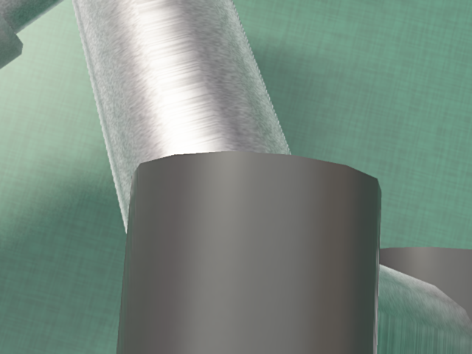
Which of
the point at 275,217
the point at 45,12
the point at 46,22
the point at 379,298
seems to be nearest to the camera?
the point at 275,217

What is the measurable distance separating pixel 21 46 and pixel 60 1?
25mm

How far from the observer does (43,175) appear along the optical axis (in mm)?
562

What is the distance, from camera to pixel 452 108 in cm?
57.2

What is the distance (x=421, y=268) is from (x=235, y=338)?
146 mm

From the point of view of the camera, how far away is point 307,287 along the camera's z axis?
0.864 ft

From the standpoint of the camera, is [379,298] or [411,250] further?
[411,250]

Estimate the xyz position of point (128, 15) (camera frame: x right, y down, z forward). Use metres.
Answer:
(-0.035, -0.052, 0.338)

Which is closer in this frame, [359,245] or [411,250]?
[359,245]

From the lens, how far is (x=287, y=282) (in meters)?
0.261

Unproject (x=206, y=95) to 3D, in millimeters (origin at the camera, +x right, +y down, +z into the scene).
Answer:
(-9, -24, 311)

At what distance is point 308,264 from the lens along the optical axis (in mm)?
265

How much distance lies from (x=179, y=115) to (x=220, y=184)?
0.152 ft

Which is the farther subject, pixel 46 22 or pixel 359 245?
pixel 46 22

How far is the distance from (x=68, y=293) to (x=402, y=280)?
0.250 meters

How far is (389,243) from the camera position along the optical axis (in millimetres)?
554

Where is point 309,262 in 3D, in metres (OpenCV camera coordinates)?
(0.019, 0.022, 0.265)

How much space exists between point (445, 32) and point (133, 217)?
34.0 cm

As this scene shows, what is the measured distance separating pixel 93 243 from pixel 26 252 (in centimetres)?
3.5

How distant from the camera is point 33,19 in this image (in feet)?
1.394

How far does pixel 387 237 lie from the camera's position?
555 millimetres

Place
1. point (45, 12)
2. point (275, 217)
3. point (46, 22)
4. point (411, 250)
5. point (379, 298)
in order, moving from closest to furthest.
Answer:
point (275, 217)
point (379, 298)
point (411, 250)
point (45, 12)
point (46, 22)

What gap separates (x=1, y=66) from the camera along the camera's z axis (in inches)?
16.52
